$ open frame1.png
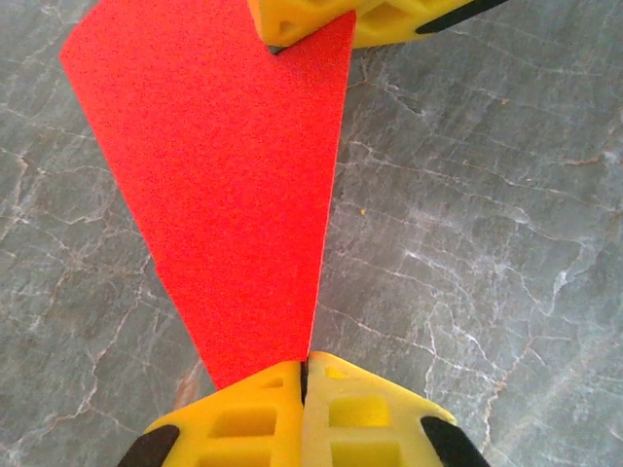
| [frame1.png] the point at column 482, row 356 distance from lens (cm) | 11.3 |
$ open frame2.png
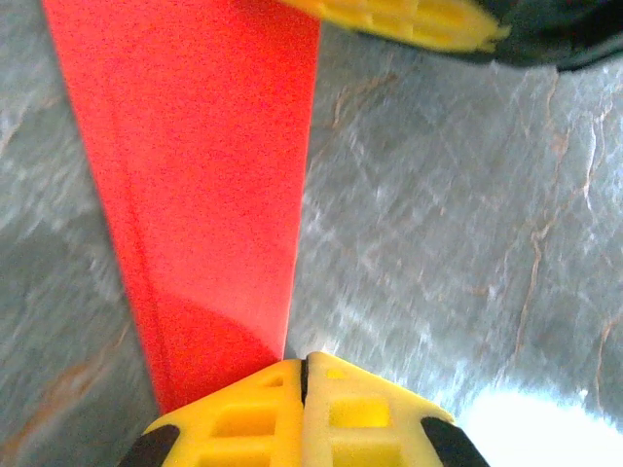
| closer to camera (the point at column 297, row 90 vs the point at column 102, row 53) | point at column 102, row 53 |
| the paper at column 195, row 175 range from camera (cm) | 8.4 |
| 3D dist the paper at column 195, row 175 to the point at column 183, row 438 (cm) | 5.1 |
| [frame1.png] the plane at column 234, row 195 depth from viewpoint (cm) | 12.4 |
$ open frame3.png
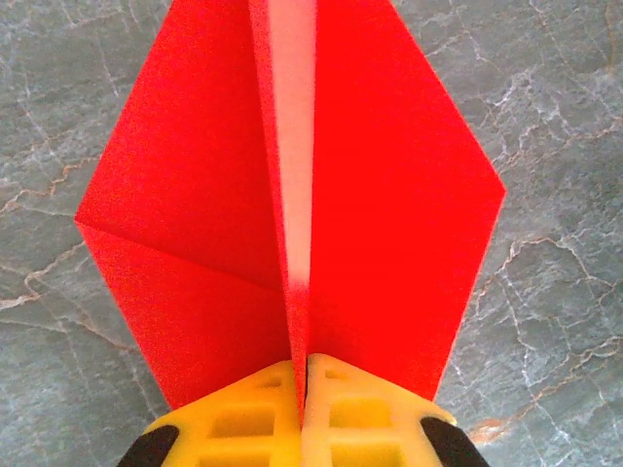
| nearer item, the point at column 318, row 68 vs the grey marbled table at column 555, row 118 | point at column 318, row 68 |
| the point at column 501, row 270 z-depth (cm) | 10.6 |
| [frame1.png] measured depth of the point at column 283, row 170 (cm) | 12.1 |
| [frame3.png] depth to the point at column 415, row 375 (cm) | 9.9 |
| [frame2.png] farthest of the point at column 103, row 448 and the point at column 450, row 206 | point at column 450, row 206 |
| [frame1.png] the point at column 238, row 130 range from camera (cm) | 12.6 |
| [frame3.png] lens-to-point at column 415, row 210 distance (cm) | 9.4 |
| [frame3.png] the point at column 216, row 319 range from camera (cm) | 9.3 |
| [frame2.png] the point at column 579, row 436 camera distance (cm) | 15.9 |
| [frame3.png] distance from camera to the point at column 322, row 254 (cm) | 9.3 |
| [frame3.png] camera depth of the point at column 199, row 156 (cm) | 9.2 |
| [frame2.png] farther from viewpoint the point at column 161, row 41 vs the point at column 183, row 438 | point at column 161, row 41 |
